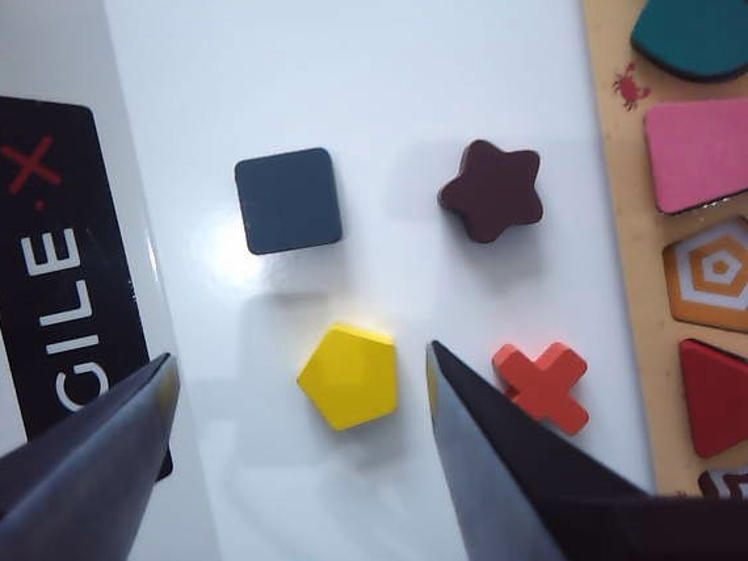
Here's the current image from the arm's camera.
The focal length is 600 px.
Q: In the image, to point at the navy-grey cube, up or down for the end effector? Answer in a sentence.
A: The gripper should go up.
Q: how far ahead of the gripper tips is the navy-grey cube along its axis
Round it. Tell me briefly.
A: 7 cm or so.
Q: Would a 20 cm advance of the TCP along its approach vector fall short of the brown star block at (492, 195)? (Y/N)
A: N
Q: Does the hand have to go higher or lower in its camera image to point at the brown star block at (492, 195)? Tell me briefly.
A: Up, toward the brown star block at (492, 195).
Q: Should you shift left or right to be lined up with the brown star block at (492, 195)? Tell me briefly.
A: Hmm, right.
